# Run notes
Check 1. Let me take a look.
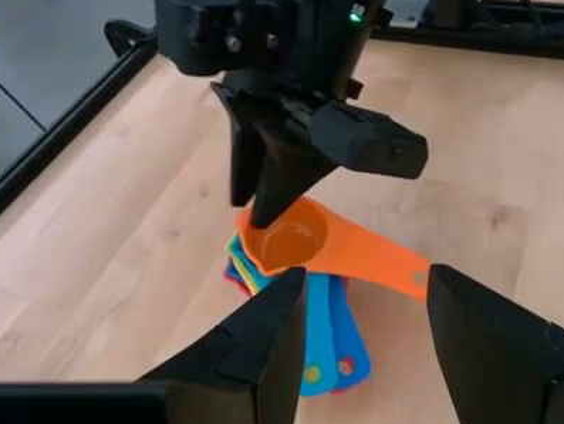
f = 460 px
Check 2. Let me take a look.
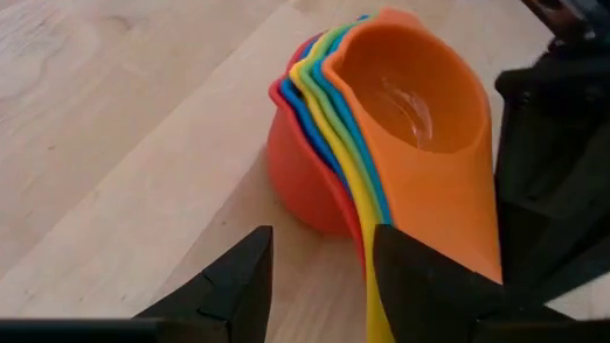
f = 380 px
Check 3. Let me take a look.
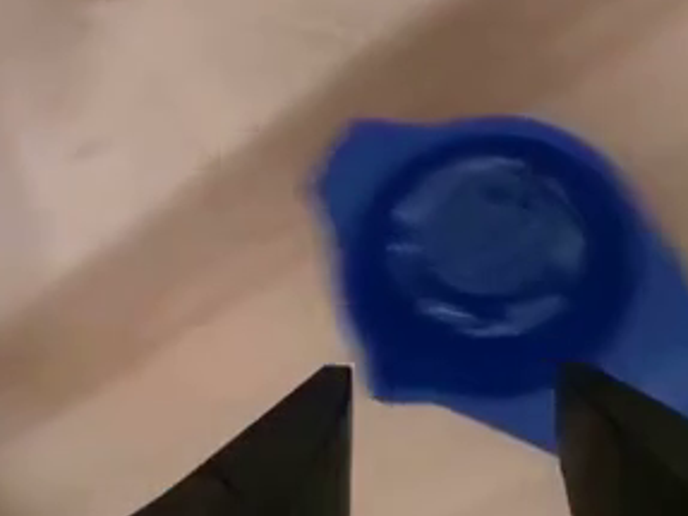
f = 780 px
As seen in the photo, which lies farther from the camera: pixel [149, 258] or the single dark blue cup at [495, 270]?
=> pixel [149, 258]
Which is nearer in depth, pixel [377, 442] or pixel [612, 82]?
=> pixel [612, 82]
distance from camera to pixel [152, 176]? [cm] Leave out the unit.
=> 15.8
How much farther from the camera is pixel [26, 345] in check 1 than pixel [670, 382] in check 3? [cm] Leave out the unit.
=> 25.5
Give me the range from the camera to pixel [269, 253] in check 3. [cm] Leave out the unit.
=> 16.0
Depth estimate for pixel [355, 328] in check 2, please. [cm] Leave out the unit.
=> 15.8
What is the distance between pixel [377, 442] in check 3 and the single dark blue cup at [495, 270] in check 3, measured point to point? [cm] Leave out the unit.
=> 5.9
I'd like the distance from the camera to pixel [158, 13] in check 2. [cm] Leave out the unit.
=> 20.3
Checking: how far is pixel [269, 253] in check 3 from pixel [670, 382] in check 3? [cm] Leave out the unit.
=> 8.0
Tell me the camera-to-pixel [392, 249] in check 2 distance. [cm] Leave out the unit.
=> 9.0
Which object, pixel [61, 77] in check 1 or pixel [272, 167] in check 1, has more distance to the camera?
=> pixel [61, 77] in check 1
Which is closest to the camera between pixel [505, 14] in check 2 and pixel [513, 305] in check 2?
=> pixel [513, 305] in check 2
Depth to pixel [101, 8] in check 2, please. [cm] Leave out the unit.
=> 19.2
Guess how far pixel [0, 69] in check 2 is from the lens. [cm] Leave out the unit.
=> 15.9
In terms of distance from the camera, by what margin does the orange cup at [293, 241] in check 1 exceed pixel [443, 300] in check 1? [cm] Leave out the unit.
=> 22.6
